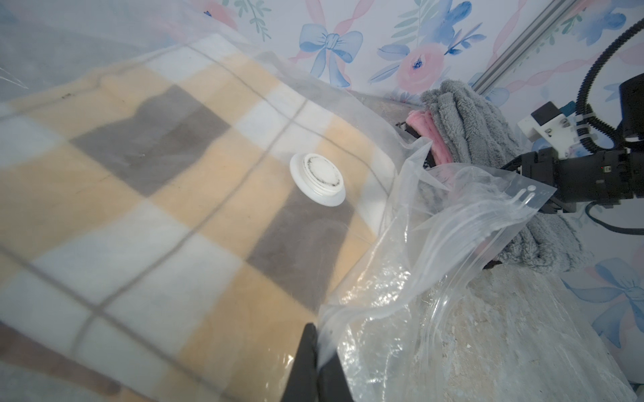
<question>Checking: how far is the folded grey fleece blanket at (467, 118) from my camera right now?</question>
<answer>429 millimetres</answer>
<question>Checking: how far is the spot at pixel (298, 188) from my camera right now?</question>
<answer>194 millimetres</answer>
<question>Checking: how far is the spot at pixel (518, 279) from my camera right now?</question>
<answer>452 millimetres</answer>
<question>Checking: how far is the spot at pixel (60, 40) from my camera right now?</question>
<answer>327 millimetres</answer>
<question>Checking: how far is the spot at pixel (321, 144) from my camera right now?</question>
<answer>235 millimetres</answer>
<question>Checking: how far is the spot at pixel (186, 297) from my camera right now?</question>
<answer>119 millimetres</answer>
